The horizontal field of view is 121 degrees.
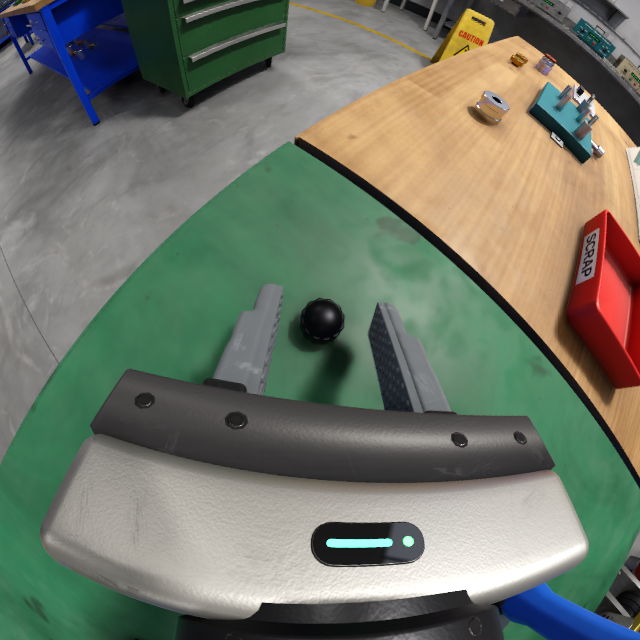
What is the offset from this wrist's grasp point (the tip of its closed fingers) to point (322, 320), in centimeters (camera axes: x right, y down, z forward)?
(-0.2, 0.5, 0.6)

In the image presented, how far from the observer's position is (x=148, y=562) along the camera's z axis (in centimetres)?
2.9

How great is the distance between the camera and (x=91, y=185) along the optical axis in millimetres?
1030

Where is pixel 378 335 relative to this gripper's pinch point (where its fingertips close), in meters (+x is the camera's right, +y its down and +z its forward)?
(0.023, 0.012, -0.014)

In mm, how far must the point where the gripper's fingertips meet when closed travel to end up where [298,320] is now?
30

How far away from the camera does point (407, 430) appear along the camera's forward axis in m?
0.063

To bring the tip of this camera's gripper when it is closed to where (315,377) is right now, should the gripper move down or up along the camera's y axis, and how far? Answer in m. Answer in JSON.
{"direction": "down", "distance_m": 0.037}

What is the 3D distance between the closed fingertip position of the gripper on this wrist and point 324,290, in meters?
0.034

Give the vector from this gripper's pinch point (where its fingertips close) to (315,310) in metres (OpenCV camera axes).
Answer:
(-0.006, 0.000, 0.008)

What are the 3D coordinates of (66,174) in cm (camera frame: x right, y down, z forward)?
(-128.5, -73.8, 102.8)

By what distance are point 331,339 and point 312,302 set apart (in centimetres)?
2.3

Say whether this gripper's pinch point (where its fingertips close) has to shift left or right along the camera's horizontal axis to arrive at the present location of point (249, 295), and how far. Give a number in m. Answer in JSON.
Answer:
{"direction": "left", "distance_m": 0.046}

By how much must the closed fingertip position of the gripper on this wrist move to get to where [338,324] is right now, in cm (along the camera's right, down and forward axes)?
(0.6, 0.7, 0.9)

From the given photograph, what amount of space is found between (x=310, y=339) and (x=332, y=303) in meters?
0.024

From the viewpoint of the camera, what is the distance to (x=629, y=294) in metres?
0.235

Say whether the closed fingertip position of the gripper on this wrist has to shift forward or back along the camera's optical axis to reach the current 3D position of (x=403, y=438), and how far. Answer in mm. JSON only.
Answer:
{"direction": "back", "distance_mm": 92}

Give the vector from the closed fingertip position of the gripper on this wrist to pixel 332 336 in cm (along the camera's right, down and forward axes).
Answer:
(0.3, 1.4, 1.1)

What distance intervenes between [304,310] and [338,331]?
22mm

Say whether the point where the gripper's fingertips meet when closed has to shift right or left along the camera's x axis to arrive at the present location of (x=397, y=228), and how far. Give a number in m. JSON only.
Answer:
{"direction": "right", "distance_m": 0.051}

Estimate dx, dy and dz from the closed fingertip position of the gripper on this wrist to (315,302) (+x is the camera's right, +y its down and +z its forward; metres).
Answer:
(-0.006, -0.005, 0.012)
